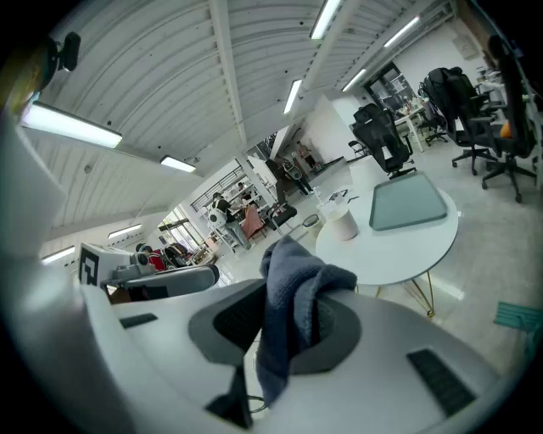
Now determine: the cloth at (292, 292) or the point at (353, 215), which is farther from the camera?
the point at (353, 215)

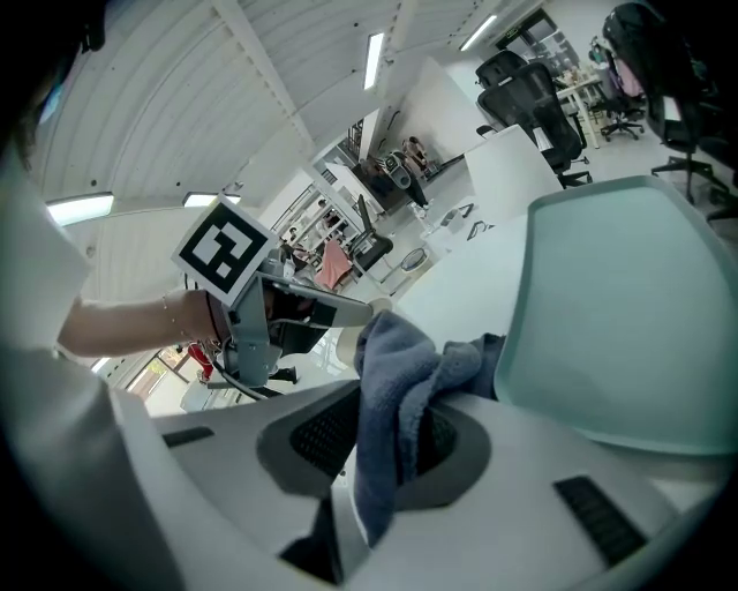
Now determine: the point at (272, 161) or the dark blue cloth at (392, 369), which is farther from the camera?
the point at (272, 161)

